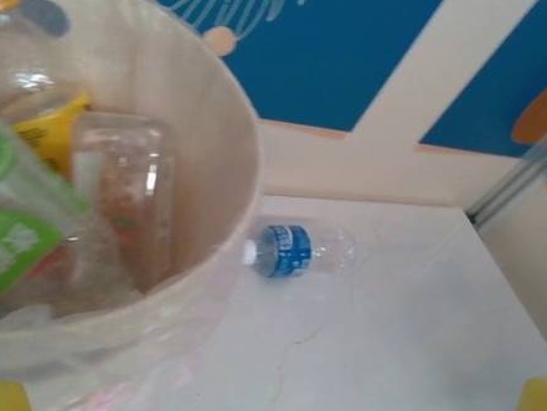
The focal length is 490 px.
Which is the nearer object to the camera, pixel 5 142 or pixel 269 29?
pixel 5 142

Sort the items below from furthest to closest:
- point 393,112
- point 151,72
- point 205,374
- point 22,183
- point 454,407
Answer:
point 393,112
point 454,407
point 205,374
point 151,72
point 22,183

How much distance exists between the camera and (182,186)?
36.5 cm

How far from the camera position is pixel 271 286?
23.73 inches

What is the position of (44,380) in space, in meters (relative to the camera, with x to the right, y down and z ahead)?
(-0.091, 0.069, 0.188)

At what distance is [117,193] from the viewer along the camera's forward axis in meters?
0.314

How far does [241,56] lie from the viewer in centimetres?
52.4

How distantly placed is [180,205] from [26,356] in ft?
0.701

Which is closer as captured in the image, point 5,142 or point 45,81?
point 5,142

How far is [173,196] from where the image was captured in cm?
37.0

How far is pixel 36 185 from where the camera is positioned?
22.5 centimetres

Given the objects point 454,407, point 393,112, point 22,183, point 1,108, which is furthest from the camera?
point 393,112

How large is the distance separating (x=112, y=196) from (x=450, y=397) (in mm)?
503

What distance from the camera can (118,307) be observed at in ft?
0.580

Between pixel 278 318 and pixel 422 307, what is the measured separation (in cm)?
23.8

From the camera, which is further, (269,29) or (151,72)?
(269,29)

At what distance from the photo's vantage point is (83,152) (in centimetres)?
29.1

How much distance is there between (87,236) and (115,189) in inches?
3.16

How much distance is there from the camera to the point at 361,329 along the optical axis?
2.030 ft

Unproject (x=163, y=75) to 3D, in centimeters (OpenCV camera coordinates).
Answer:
(-7.8, -9.1, 34.4)

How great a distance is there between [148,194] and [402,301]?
1.530 ft

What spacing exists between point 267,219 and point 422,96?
264mm

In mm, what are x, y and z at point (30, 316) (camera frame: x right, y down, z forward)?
(-81, 37, 159)
